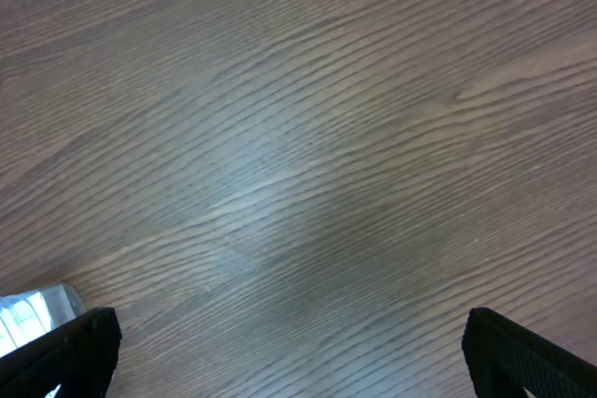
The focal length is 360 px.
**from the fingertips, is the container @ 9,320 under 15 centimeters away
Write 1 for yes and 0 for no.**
0

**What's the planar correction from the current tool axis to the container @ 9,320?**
left: 24.1 centimeters, down: 15.7 centimeters

